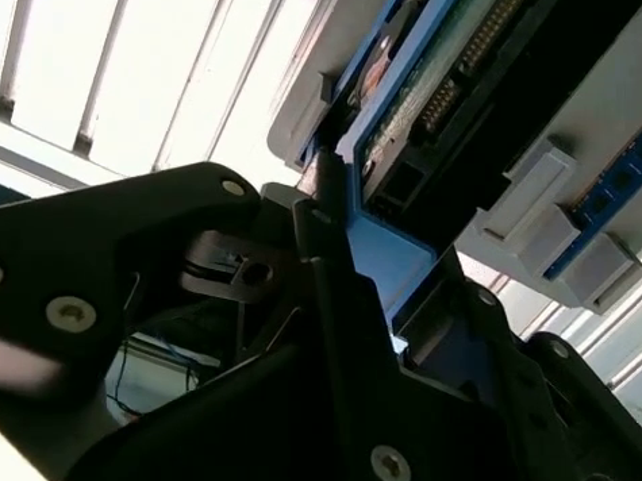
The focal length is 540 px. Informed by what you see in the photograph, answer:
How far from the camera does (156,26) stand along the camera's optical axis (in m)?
0.245

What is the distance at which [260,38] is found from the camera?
9.69 inches

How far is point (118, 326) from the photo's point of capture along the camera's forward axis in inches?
2.88

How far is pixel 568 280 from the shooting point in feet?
0.965

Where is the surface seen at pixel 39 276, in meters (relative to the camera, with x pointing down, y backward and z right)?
(0.005, -0.075, -0.039)

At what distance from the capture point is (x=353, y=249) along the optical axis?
4.82 inches

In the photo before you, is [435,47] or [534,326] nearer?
[435,47]

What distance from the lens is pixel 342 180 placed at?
134 millimetres

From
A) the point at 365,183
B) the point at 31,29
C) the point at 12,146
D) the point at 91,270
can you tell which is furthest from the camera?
the point at 12,146

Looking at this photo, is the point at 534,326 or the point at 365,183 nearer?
the point at 365,183

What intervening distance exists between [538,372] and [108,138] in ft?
0.796

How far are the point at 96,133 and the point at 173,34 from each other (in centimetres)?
6.7

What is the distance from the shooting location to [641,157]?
0.809 ft

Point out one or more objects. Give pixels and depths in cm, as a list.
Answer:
- disk (442, 76): 10.8 cm

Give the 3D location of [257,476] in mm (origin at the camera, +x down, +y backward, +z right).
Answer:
(29, -64, -8)

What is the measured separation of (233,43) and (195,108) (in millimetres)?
37

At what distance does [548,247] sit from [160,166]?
0.669ft

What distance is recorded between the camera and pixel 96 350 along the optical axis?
69mm
